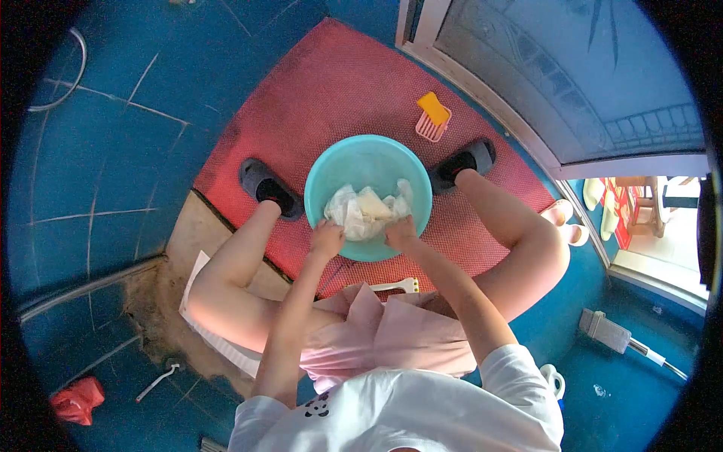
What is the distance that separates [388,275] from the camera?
753 millimetres

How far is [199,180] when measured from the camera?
69.7cm

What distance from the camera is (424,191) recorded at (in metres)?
0.583

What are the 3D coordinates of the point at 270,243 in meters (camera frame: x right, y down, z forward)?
(-0.295, 0.040, 0.713)

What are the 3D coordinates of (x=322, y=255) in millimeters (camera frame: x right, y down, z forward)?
(-84, 52, 497)

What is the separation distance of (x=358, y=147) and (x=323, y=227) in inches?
8.99

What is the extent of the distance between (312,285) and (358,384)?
0.797 feet

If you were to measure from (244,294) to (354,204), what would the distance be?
0.354 metres

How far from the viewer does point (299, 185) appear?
2.323 feet

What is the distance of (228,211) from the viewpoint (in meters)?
0.711

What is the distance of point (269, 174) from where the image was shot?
69.5cm

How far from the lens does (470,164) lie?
0.644 metres

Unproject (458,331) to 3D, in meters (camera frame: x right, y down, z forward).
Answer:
(0.189, 0.196, 0.393)

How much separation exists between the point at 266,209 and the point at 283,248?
0.185m

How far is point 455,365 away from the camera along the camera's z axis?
0.391 meters

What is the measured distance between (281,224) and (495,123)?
2.636 feet

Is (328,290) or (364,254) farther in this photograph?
(328,290)

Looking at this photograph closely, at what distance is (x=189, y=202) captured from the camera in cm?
70.8

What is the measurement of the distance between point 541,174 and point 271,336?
3.113 feet
